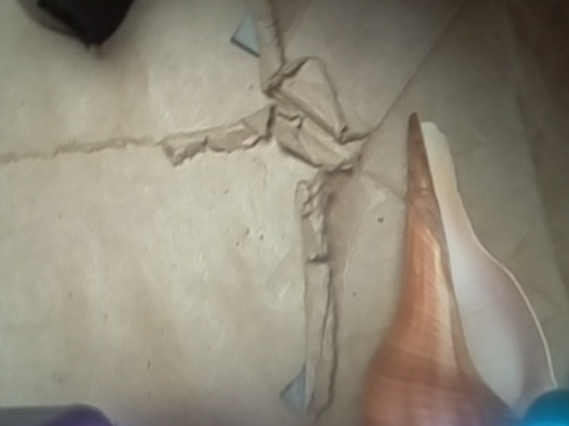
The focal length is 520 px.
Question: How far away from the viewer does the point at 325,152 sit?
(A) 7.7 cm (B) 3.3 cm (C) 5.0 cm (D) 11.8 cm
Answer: D

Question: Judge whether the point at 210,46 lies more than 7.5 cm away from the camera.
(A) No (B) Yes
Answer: B

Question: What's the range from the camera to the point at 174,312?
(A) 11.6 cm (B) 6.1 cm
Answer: A

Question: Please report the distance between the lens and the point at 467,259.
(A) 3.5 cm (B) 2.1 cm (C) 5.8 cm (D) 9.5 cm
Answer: D

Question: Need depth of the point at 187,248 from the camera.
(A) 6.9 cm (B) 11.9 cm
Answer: B

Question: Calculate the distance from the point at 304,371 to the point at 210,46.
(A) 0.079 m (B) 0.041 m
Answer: A

